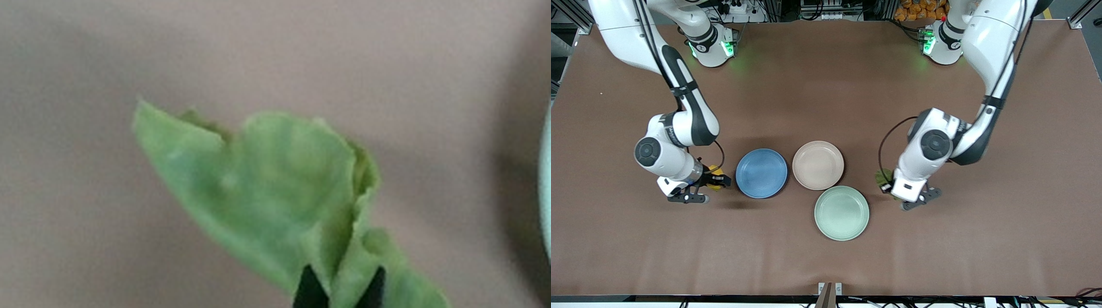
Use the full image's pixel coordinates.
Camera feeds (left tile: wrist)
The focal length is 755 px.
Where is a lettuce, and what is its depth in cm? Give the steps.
Location: (287, 208)
Opposite edges: (274, 283), (368, 153)
Span in the image = √((368 - 274)² + (283 - 153)²) = 160 px
Real span ≈ 3.3 cm
Distance from the camera = focal length · real span / span in the image = 755 · 3.3 / 160 = 15.6 cm
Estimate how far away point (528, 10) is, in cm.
27.7
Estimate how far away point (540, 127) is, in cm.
28.2
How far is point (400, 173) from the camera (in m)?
0.28
